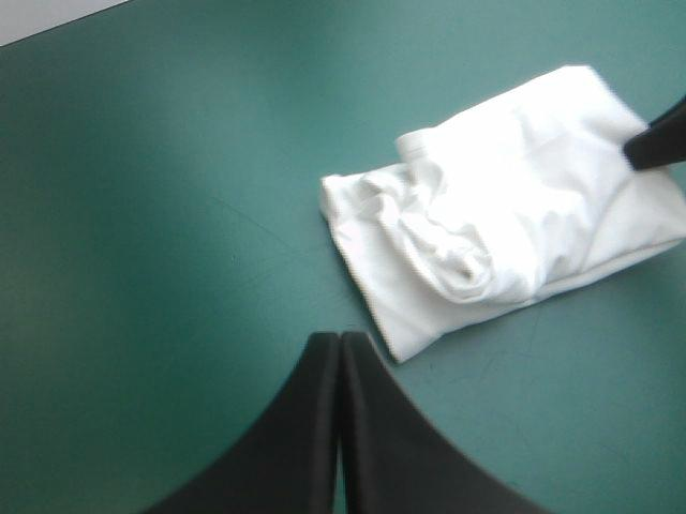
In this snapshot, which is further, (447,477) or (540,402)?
(540,402)

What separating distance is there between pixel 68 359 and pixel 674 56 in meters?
0.600

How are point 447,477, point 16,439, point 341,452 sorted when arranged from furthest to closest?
point 16,439, point 341,452, point 447,477

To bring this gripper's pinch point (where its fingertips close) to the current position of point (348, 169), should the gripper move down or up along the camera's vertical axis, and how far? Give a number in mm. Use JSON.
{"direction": "up", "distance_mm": 86}

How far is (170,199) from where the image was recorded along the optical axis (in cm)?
45.8

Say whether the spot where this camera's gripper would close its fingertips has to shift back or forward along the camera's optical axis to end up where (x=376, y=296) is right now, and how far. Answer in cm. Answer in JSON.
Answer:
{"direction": "forward", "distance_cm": 30.2}

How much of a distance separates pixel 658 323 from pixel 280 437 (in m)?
0.433

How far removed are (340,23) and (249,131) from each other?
14.9cm

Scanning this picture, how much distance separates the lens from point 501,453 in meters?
0.386

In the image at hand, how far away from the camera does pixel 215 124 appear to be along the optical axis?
19.11 inches

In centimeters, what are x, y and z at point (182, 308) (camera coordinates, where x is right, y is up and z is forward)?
(-12.4, -6.3, 42.4)

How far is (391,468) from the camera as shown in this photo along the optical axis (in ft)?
0.222

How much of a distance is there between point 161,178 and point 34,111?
14.1 cm

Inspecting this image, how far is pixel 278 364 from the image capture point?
1.339 feet

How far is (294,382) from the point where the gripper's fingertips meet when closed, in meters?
0.030

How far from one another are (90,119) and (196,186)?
0.405 feet

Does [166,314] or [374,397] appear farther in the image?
[166,314]

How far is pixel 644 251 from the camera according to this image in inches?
16.53

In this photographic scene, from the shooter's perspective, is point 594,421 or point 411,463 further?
point 594,421

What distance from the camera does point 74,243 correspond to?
0.444 metres

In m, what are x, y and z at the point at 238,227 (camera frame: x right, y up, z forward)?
(-0.085, 0.003, 0.449)

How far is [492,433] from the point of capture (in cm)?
39.1

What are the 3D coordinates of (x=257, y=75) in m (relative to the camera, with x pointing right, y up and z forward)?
(-0.077, 0.148, 0.505)

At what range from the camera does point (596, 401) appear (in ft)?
1.310

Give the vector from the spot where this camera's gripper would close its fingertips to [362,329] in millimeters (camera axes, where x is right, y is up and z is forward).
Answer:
(18, -46, 298)

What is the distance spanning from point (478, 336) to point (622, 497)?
14.4 cm

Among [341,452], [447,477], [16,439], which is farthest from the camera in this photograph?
[16,439]
